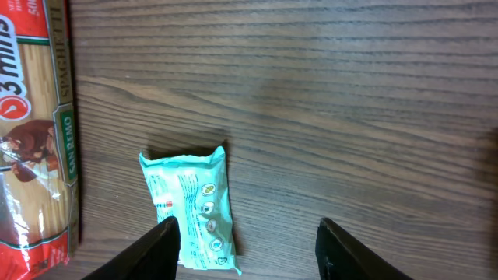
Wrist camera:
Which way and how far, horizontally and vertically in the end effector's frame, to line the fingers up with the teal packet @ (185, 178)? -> left by 51 millimetres / down by 45 millimetres
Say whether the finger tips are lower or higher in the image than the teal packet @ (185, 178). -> lower
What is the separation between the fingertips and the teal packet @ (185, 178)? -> 124 millimetres
